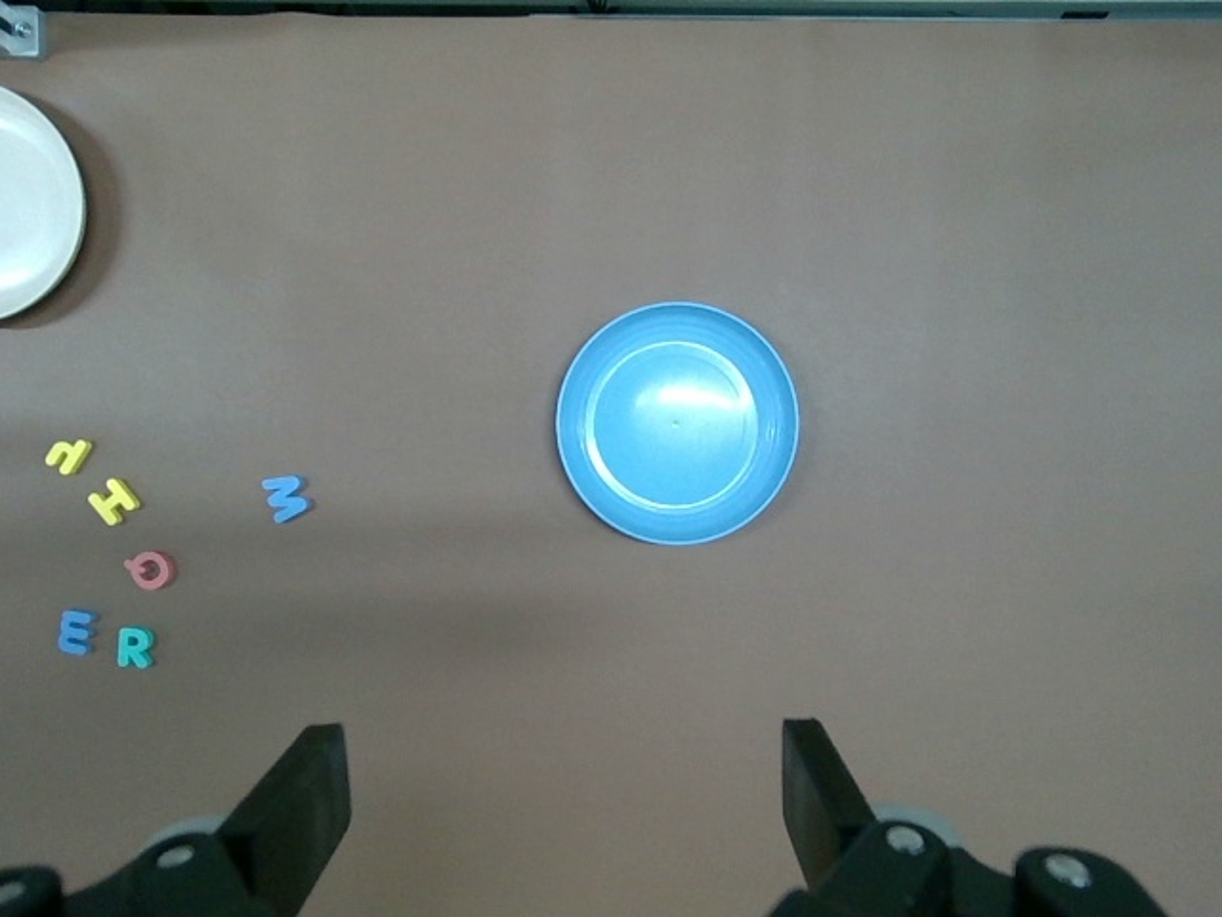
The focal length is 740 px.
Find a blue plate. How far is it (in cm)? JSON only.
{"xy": [676, 411], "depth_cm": 62.2}
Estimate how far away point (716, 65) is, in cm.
61.7
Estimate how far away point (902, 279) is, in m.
0.62
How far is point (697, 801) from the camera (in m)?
0.64
